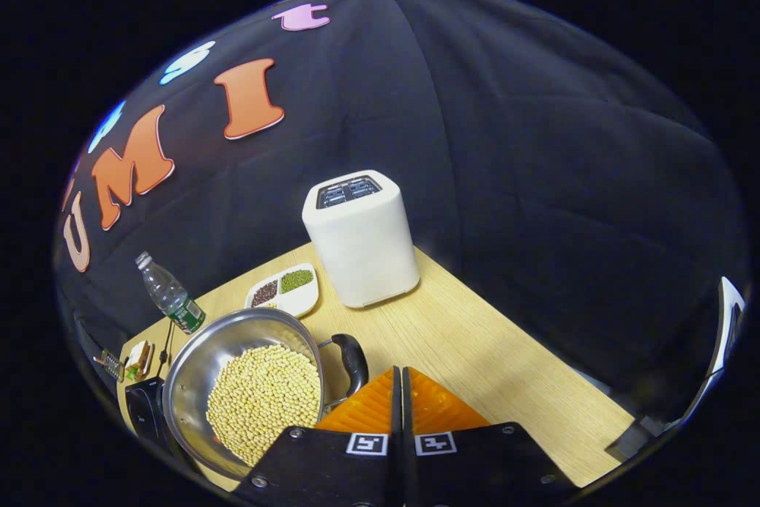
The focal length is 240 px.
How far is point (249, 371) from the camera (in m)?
0.24
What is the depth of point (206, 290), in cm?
54.7
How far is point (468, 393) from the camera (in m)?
0.20
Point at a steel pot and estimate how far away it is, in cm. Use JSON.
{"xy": [222, 351], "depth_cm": 25.5}
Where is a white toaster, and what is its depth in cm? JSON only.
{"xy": [362, 236], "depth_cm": 26.0}
